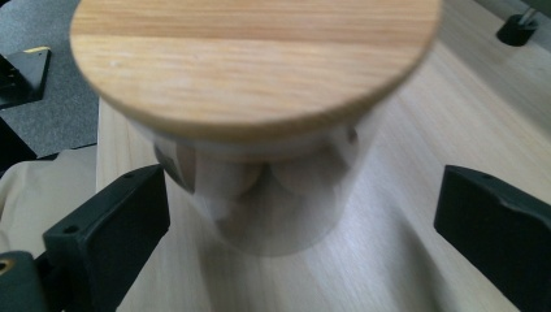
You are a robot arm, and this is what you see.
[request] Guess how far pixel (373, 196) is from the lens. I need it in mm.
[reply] roughly 131mm
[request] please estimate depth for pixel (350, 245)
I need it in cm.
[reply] roughly 12.0cm
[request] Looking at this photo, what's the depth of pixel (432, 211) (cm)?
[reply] roughly 12.6cm
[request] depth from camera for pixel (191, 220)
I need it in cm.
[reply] roughly 11.7cm
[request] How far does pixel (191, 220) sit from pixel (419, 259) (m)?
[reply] roughly 0.095m
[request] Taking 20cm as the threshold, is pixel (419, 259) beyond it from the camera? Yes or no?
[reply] no
